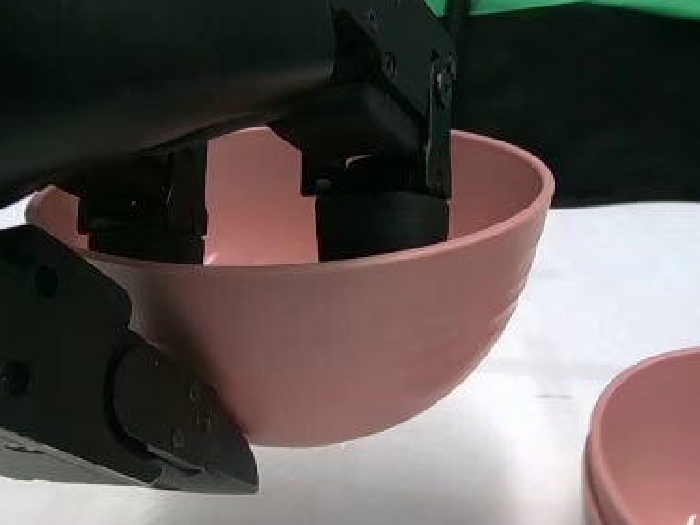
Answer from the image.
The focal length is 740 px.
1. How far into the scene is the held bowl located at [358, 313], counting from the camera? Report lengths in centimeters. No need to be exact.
13
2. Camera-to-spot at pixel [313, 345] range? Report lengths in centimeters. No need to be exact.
13
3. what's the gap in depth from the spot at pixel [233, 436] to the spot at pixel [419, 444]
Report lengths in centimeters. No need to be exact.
14
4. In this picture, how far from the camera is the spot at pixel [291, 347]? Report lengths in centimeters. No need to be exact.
13
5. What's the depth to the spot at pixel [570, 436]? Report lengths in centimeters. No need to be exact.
28
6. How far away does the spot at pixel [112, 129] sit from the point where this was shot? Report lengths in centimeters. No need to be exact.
7
